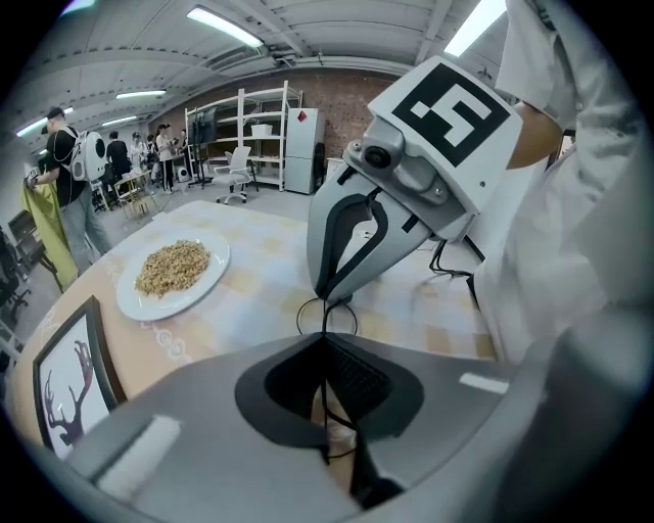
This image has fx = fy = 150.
[INFO] viewer distance to pixel <205, 317>: 0.117 m
[INFO] depth to pixel <432, 316>: 0.148 m
[INFO] pixel <340, 191> → pixel <279, 130> length: 3.513 m
